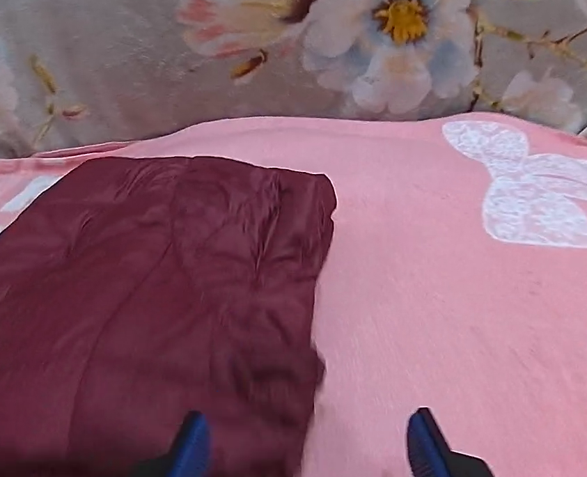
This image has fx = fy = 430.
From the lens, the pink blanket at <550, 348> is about 20.7cm away.
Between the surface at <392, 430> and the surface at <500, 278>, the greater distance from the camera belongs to the surface at <500, 278>.
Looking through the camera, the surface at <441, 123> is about 52.0cm away.
